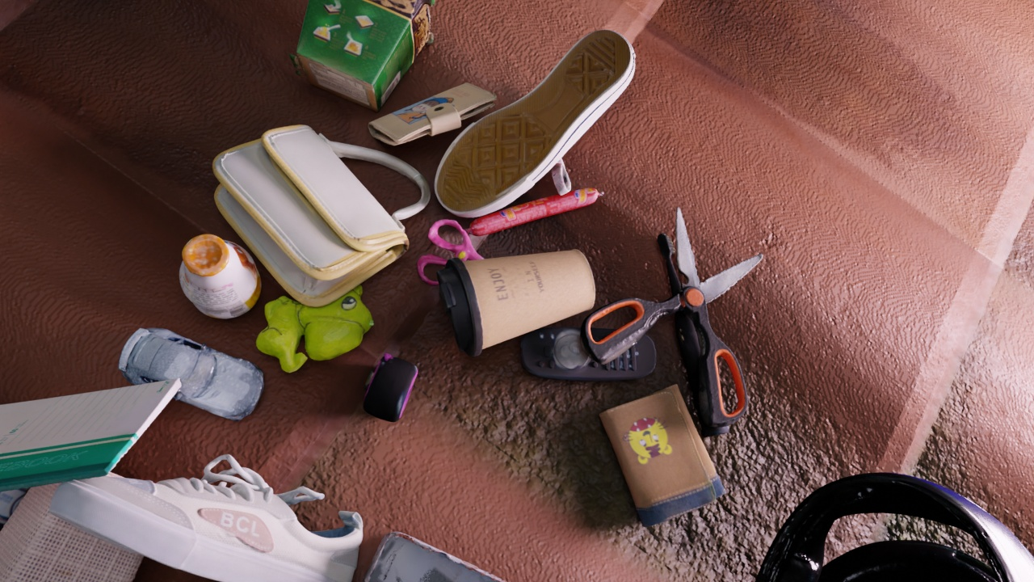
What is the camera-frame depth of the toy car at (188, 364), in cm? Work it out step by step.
Edge pixels: (123, 346), (260, 397)
Actual size across the view: about 12.8 cm
Size in the image = sqrt((260 - 123)^2 + (397 - 346)^2) = 146 px
Focal length: about 740 px
Distance from the camera = focal length * actual size / size in the image = 740 * 12.8 / 146 = 64.9 cm
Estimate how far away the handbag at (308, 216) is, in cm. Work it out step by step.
Edge pixels: (266, 132), (382, 269)
Actual size across the view: about 17.0 cm
Size in the image = sqrt((382 - 266)^2 + (269 - 132)^2) = 180 px
Distance from the camera = focal length * actual size / size in the image = 740 * 17.0 / 180 = 69.9 cm
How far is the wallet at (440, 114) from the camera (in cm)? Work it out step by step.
Edge pixels: (376, 139), (491, 92)
Actual size across the view: about 12.4 cm
Size in the image = sqrt((491 - 376)^2 + (139 - 92)^2) = 124 px
Distance from the camera = focal length * actual size / size in the image = 740 * 12.4 / 124 = 74.0 cm
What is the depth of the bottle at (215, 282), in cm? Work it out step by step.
Edge pixels: (217, 236), (217, 318)
Actual size across the view: about 7.1 cm
Size in the image = 318 - 236 = 82 px
Distance from the camera = focal length * actual size / size in the image = 740 * 7.1 / 82 = 64.1 cm
